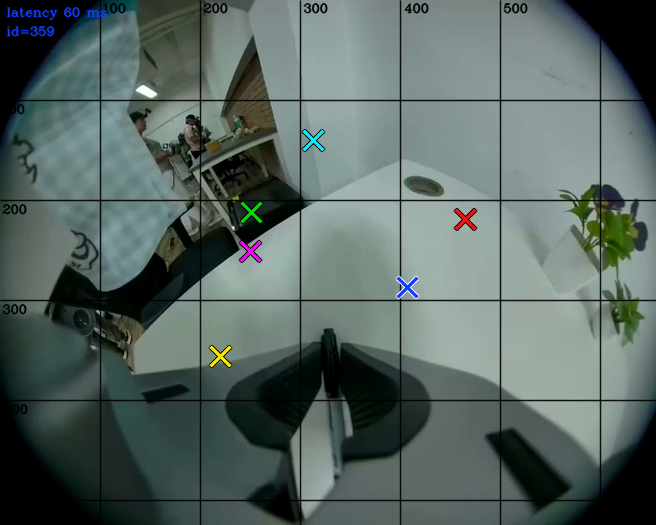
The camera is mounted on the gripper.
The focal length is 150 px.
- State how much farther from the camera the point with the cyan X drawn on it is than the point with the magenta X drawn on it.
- ~30.0 centimeters
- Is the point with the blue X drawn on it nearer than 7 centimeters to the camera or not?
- No
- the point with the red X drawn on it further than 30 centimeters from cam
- No
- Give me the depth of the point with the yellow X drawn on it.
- ~11.5 centimeters
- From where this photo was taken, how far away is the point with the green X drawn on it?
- ~79.1 centimeters
